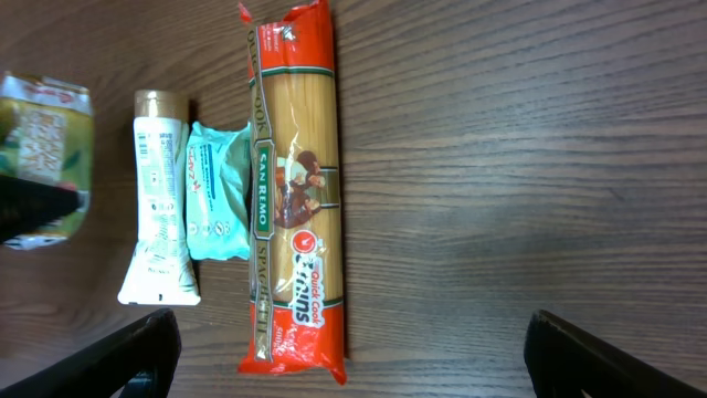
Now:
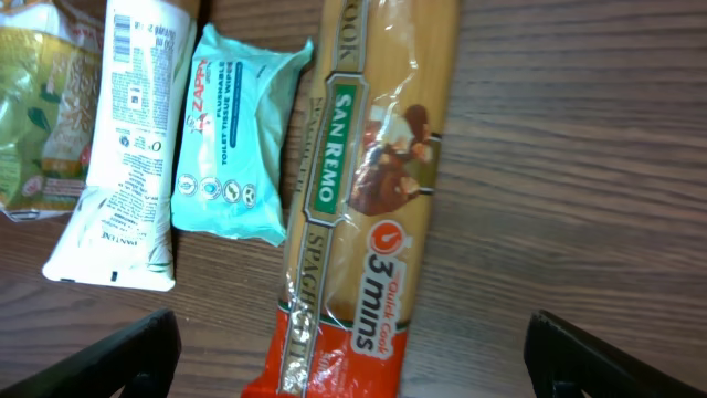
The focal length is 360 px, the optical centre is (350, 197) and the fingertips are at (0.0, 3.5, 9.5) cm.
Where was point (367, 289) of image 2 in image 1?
[297, 278]
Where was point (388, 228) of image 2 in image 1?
[303, 235]
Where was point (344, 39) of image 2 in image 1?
[258, 119]
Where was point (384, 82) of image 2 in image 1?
[283, 141]
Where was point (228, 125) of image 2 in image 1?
[209, 185]
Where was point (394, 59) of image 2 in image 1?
[287, 124]
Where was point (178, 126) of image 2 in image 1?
[183, 191]
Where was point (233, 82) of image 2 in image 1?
[208, 157]
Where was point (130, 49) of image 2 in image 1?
[147, 150]
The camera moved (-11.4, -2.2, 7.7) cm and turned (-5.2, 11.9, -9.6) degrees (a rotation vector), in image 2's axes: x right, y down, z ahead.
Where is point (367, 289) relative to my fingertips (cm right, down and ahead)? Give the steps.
Match in image 1: (297, 278)
Lens distortion: small
Without the rotation = (297, 278) rotated by (5.2, -11.9, 9.6) degrees = (208, 231)
Shift in x = 208 - 367 = -159 px
Pixels from centre = 208 - 350 = -142 px
Depth = (focal length * move right - pixels from centre * move ahead) / shift = (360 * (-11.4) - (-142) * 7.7) / (-159) = (-4104 - (-1093.4)) / (-159) = -3010.6 / (-159) = 18.9 cm
Right of the camera = (x - centre x) * depth / focal length = (367 - 350) * 18.9 / 360 = 0.9 cm
Down from the camera = (y - centre y) * depth / focal length = (289 - 197) * 18.9 / 360 = 4.8 cm
Offset = (right, down, depth) - fingertips = (0.9, 4.8, 18.9) - (0.0, 3.5, 9.5) = (0.9, 1.3, 9.4) cm
Is that point where the fingertips would close? no
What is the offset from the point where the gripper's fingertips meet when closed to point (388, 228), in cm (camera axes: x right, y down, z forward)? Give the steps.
Match in image 1: (303, 235)
Lens distortion: small
Without the rotation = (303, 235) rotated by (5.2, -11.9, 9.6) degrees = (221, 188)
Shift in x = 221 - 388 = -167 px
Pixels from centre = 221 - 350 = -129 px
Depth = (focal length * move right - pixels from centre * move ahead) / shift = (360 * (-11.4) - (-129) * 7.7) / (-167) = (-4104 - (-993.3)) / (-167) = -3110.7 / (-167) = 18.6 cm
Right of the camera = (x - centre x) * depth / focal length = (388 - 350) * 18.6 / 360 = 2.0 cm
Down from the camera = (y - centre y) * depth / focal length = (228 - 197) * 18.6 / 360 = 1.6 cm
Offset = (right, down, depth) - fingertips = (2.0, 1.6, 18.6) - (0.0, 3.5, 9.5) = (2.0, -1.9, 9.1) cm
Is that point where the fingertips would close? no
